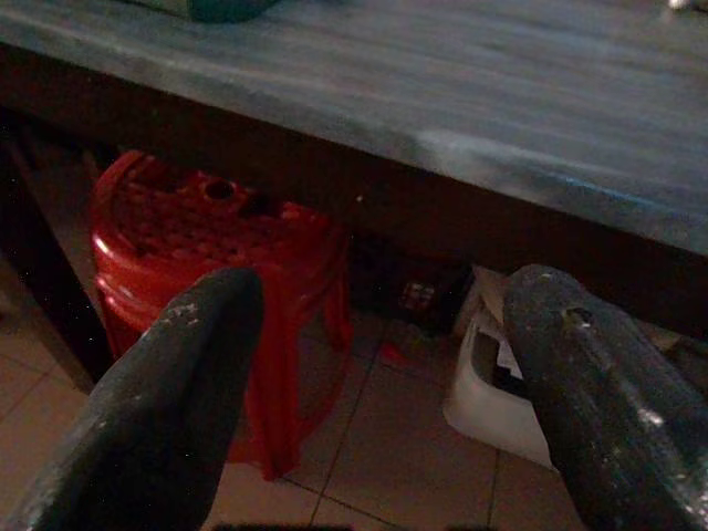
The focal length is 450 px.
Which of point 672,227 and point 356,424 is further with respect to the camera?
point 356,424

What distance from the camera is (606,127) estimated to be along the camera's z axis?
217 millimetres

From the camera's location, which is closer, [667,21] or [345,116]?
[345,116]

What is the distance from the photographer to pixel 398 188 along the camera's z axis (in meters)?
0.219

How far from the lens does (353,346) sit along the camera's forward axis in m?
0.902

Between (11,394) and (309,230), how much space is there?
2.212ft

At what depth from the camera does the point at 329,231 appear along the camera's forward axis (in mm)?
516

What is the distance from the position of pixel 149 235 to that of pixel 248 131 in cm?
28.7

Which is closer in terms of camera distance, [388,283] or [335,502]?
[335,502]

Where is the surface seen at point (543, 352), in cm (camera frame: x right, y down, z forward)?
(3.3, 1.6, 8.1)

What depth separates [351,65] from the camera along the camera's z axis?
0.228 metres

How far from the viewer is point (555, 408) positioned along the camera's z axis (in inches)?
2.97

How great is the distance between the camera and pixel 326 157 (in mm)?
219

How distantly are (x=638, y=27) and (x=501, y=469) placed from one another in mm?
710

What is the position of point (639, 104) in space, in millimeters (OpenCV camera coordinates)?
(151, -86, 241)

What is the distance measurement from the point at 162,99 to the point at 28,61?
3.36 inches

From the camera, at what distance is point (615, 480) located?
61mm

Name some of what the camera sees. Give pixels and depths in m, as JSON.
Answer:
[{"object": "white container", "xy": [499, 387], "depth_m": 0.669}, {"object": "grey wooden table", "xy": [466, 100], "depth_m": 0.217}, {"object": "red plastic stool", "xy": [166, 263], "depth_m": 0.438}]
